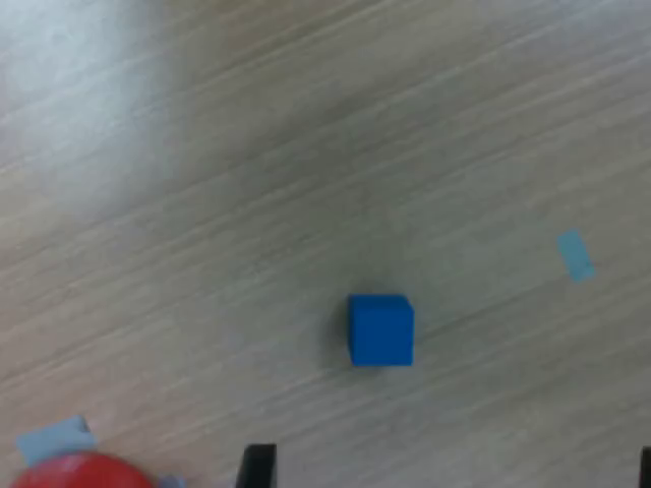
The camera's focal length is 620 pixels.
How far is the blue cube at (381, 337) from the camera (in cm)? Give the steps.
Physical size ≈ 3.2 cm
Opposite edges: (381, 295), (381, 365)
Size in pixels = 365 - 295 = 70 px
Depth = focal length * physical size / size in pixels = 620 * 3.2 / 70 = 28.3 cm
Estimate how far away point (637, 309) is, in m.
0.292
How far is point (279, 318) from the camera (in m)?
0.285
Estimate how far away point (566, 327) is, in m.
0.292
